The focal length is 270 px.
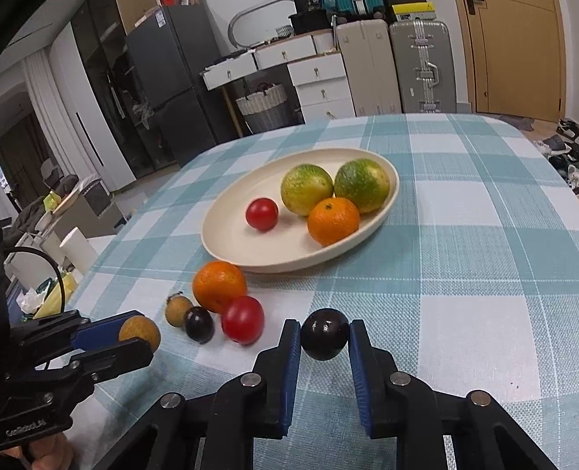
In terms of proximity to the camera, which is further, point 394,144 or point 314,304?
point 394,144

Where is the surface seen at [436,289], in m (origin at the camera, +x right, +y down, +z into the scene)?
(0.101, 0.036, 0.161)

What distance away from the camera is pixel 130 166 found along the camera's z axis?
2.940 m

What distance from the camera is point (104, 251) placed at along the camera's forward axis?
16.56 inches

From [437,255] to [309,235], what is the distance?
0.113m

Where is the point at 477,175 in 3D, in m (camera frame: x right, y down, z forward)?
(0.211, -0.075, 0.246)

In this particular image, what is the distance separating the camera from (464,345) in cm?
12.4

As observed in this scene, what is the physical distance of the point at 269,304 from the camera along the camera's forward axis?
7.91 inches

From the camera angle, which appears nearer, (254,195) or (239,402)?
(239,402)

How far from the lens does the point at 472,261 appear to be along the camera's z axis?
16.7 cm

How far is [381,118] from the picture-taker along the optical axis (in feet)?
1.539

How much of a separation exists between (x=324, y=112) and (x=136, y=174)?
8.538 ft

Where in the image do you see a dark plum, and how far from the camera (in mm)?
(199,324), 182 mm

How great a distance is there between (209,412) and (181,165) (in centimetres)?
267.5

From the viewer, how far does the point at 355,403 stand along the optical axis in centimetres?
12.3

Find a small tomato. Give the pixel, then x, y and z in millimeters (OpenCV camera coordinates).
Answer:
(262,213), at (-27, -21, 257)

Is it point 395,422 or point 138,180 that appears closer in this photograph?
point 395,422

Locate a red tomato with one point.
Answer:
(243, 320)

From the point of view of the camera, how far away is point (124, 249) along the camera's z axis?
1.269ft

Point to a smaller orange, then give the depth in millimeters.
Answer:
(333, 221), 203 millimeters
